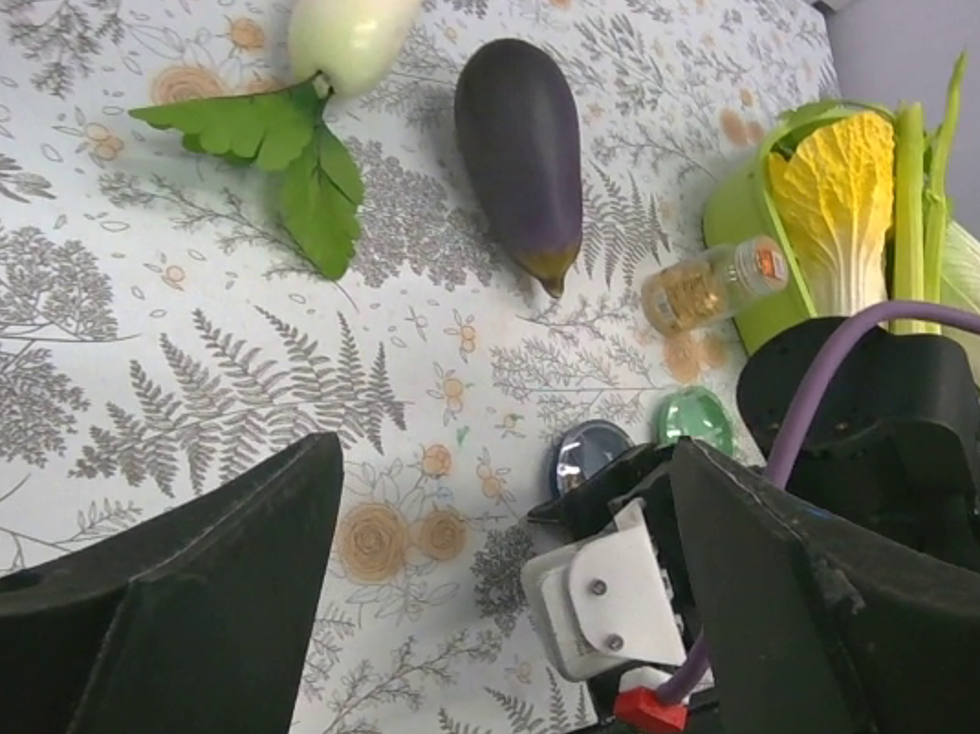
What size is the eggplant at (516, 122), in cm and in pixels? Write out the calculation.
Actual span ≈ 13.1 cm
Edges: (514, 38), (522, 267)
Span in pixels = √((522 - 514)² + (267 - 38)²) = 229 px
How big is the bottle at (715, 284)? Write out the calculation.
Actual span ≈ 10.5 cm
Edges: (646, 317), (782, 253)
Span in pixels = √((782 - 646)² + (317 - 253)²) = 150 px
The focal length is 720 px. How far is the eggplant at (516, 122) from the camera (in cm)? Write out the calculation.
Distance = focal length · actual span / span in pixels = 720 · 13.1 / 229 = 41.2 cm
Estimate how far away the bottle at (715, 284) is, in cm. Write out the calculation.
Distance = focal length · actual span / span in pixels = 720 · 10.5 / 150 = 50.4 cm
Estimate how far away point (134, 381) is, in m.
0.310
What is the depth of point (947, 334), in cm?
55.2
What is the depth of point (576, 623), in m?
0.247
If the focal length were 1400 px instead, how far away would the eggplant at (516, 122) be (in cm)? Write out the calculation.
Distance = focal length · actual span / span in pixels = 1400 · 13.1 / 229 = 80.1 cm
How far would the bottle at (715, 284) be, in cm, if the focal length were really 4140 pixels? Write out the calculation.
Distance = focal length · actual span / span in pixels = 4140 · 10.5 / 150 = 289.8 cm
